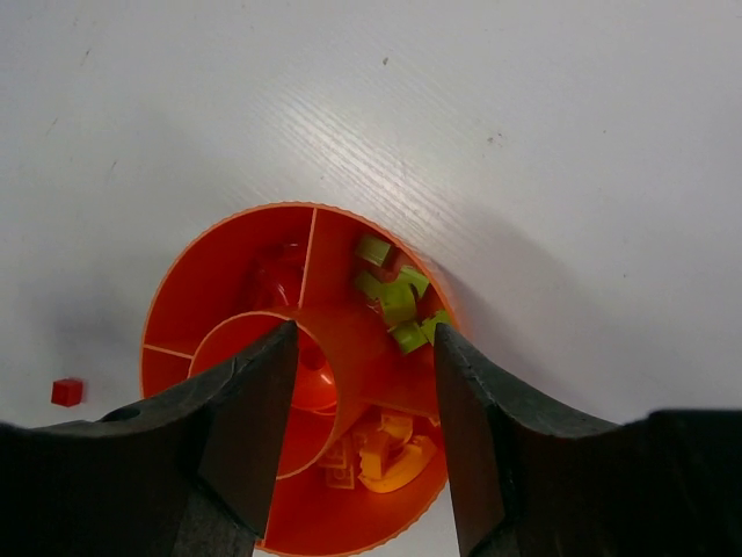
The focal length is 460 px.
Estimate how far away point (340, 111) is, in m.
0.283
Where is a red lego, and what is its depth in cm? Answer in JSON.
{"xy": [65, 389], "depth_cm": 32.2}
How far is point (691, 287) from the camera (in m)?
0.237
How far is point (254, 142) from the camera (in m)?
0.297
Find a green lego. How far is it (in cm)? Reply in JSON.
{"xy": [375, 250], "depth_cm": 23.1}
